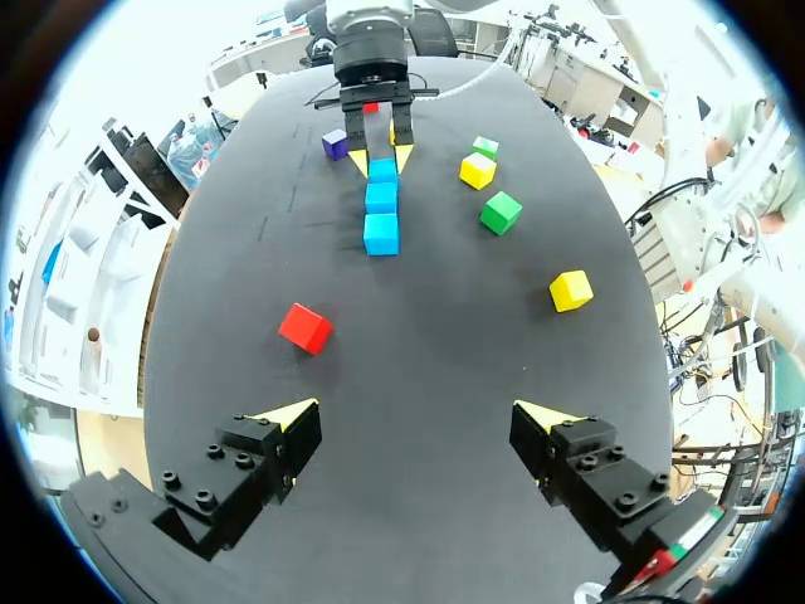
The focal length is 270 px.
Which of the red cube located at (306, 327) or the green cube located at (501, 210) does not have the other one to its right, from the camera's view?
The green cube
If a gripper meant to grasp the rightmost of the yellow cube located at (571, 292) or the blue cube located at (381, 232) in the image slipped onto the other one, which did it end up grasping?
The blue cube
From the camera's angle, does the green cube located at (501, 210) head right if it's pushed at the red cube located at (306, 327)?
No
With x increasing to the right across the image, is the x-coordinate of the yellow cube located at (571, 292) greater than that of the small purple cube located at (333, 141)?
Yes
